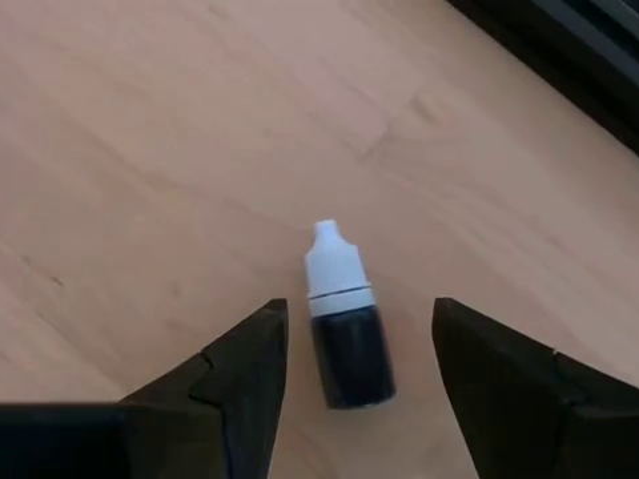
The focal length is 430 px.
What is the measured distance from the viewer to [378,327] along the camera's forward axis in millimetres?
117

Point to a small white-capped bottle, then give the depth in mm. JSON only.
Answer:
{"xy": [345, 323], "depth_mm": 113}

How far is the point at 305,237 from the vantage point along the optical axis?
0.419 feet

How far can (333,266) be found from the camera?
0.390 ft

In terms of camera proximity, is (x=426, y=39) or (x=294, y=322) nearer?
(x=294, y=322)

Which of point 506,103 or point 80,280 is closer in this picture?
point 80,280

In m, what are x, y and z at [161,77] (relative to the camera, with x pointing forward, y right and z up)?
(0.132, -0.049, 0.050)

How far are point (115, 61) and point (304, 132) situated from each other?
0.204 feet

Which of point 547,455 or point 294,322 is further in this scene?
point 294,322

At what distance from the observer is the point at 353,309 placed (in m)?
0.114

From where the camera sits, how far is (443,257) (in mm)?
130

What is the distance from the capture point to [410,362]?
124 mm

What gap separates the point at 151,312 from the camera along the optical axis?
0.393 ft

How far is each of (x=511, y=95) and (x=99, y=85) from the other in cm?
13.1

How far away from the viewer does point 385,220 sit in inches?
5.14

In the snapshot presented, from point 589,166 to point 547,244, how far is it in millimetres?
31

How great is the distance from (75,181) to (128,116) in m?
0.025

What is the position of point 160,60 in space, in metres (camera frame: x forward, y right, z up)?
(0.133, -0.050, 0.056)
